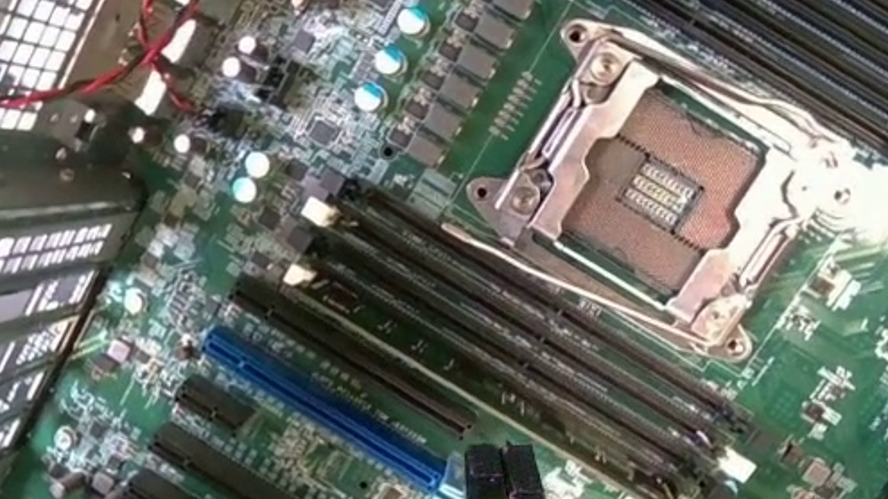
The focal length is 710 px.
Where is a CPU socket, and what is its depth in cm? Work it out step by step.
Location: (666, 185)
Edge pixels: (546, 122), (785, 253)
Span in the image = sqrt((785 - 546)**2 + (253 - 122)**2) = 273 px
Actual span ~ 8.2 cm
Distance from the camera = focal length * actual span / span in the image = 710 * 8.2 / 273 = 21.3 cm
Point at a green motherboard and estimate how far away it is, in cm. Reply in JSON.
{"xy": [885, 331], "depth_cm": 21.5}
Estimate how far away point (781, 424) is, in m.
0.222
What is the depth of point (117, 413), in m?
0.247
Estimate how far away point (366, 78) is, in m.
0.222
